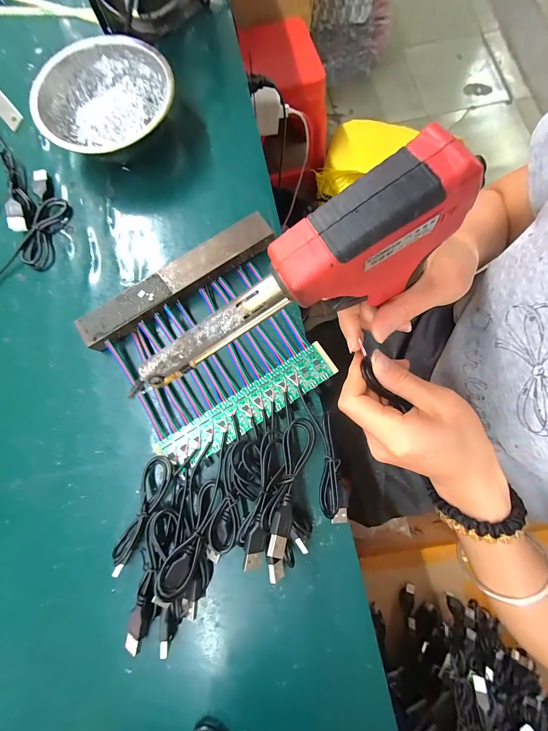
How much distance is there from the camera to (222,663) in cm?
20.1

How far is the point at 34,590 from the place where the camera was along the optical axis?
0.689 ft

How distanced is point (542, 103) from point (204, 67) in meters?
1.403

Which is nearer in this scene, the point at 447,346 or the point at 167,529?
the point at 167,529

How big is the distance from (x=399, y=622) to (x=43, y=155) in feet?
2.645

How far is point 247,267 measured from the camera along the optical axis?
25.1cm

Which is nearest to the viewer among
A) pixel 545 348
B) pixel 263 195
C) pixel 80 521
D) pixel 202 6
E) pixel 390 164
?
pixel 390 164

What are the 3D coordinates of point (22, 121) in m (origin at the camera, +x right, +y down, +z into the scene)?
(-0.280, -0.272, 0.298)

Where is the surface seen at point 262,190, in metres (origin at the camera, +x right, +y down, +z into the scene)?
(-0.012, -0.174, 0.267)

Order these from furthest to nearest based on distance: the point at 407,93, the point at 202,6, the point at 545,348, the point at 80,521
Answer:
the point at 407,93
the point at 202,6
the point at 80,521
the point at 545,348

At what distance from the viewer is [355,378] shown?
18.3 centimetres

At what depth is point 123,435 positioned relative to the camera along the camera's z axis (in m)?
0.230

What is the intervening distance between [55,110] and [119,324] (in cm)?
23.7

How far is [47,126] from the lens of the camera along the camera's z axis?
250mm

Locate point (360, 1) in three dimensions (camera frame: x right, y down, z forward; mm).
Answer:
(294, -1232, 906)

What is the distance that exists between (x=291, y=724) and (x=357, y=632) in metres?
0.078

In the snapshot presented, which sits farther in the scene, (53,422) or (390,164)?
(53,422)

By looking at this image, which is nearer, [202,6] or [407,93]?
[202,6]

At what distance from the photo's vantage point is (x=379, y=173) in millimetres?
104

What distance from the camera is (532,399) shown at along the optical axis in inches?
7.56

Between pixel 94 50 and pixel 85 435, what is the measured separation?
38.0 centimetres

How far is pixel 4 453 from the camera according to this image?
231 millimetres

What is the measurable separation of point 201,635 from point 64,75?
20.65 inches
